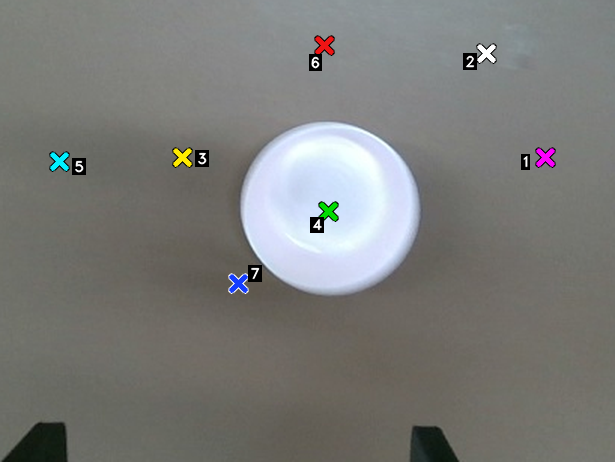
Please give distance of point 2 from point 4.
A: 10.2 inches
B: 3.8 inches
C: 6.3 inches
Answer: C
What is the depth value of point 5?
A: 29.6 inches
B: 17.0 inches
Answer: B
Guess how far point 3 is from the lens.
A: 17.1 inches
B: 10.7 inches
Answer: A
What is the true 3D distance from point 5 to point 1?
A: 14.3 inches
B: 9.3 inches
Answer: A
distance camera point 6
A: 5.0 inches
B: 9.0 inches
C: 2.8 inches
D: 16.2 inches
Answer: D
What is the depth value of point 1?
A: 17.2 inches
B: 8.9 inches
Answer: A
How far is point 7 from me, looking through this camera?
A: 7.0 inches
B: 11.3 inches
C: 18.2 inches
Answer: C
